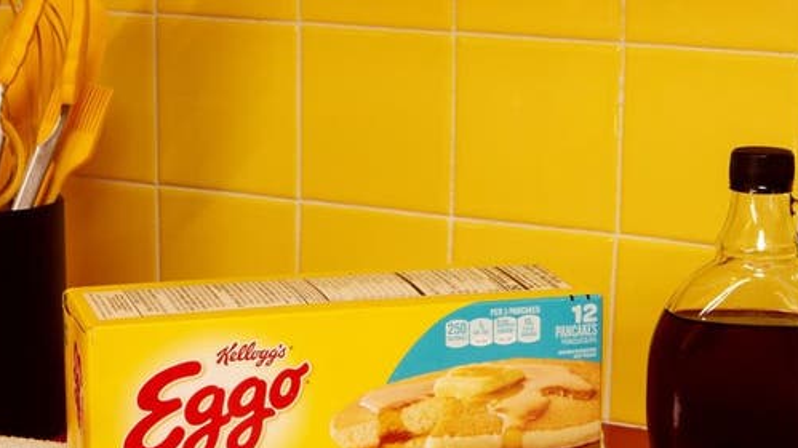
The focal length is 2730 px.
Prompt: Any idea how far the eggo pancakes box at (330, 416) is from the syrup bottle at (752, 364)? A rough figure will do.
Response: 197mm

